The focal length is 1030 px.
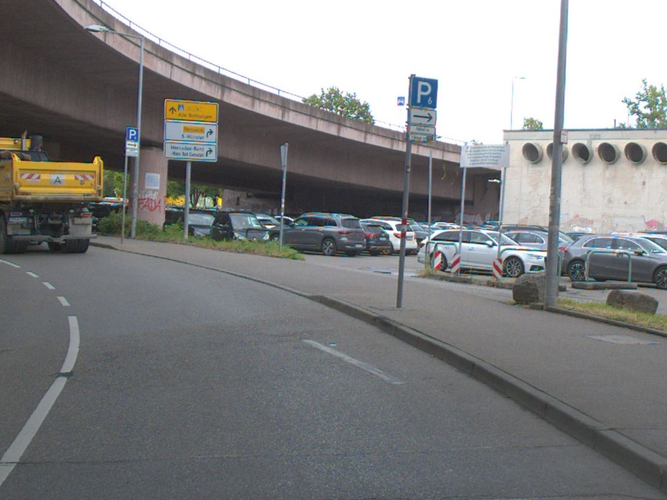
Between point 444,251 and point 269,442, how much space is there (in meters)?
27.2

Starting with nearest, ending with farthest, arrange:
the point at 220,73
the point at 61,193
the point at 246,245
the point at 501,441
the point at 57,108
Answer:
the point at 501,441 < the point at 61,193 < the point at 246,245 < the point at 57,108 < the point at 220,73

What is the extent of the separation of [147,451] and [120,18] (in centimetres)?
3874

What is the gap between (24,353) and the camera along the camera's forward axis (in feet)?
37.1

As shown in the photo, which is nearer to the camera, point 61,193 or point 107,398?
point 107,398

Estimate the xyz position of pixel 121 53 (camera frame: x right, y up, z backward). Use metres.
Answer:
(-8.90, 7.85, -43.10)

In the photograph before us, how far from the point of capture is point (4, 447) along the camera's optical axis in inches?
271

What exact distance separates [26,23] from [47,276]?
18256 millimetres

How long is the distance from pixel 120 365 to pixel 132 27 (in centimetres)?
3616

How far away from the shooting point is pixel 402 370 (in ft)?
33.3

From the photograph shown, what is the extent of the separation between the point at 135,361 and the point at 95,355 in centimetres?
62

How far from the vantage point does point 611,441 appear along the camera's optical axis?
6.68 m

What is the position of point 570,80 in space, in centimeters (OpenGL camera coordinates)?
(358, 245, -1550)

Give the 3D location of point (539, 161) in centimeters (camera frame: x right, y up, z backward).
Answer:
(1166, 476, -5813)

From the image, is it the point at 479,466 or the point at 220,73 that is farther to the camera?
the point at 220,73

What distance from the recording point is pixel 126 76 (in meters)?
47.6

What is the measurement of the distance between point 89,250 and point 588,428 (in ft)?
80.9

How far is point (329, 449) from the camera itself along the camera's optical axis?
22.8 ft

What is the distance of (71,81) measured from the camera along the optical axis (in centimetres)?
4751

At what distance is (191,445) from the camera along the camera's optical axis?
6.96 m

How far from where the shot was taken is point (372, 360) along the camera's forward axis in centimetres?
1073

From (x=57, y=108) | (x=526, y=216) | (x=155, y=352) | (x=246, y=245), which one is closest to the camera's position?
(x=155, y=352)

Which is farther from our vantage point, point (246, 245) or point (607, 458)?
point (246, 245)
